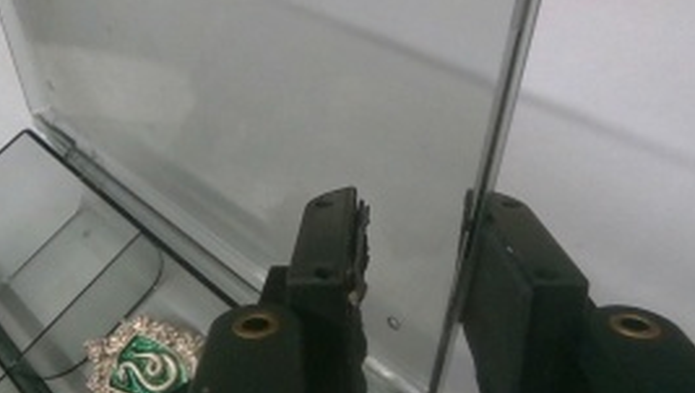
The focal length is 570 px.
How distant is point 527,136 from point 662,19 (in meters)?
0.08

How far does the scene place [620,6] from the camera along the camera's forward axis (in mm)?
233

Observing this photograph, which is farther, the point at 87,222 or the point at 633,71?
the point at 87,222

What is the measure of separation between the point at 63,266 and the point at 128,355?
0.182 ft

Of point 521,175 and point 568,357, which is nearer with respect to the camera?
point 568,357

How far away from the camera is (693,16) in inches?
8.70

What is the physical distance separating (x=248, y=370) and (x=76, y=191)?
0.677 feet

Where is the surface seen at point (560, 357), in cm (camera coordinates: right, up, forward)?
(2.9, -2.2, 7.5)

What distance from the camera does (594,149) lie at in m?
0.20

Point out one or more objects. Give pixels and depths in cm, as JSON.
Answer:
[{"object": "badge", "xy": [144, 368], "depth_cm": 19.3}]

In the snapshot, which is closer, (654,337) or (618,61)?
(654,337)

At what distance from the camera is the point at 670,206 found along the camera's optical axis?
18.2cm

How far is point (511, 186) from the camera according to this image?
0.20 metres

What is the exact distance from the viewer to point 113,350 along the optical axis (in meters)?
0.20

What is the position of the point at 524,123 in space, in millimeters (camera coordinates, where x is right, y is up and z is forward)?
(67, 27, 213)

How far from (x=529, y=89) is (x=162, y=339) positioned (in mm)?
166

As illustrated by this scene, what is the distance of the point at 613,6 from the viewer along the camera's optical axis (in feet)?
0.77

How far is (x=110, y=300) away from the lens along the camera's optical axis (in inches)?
8.38
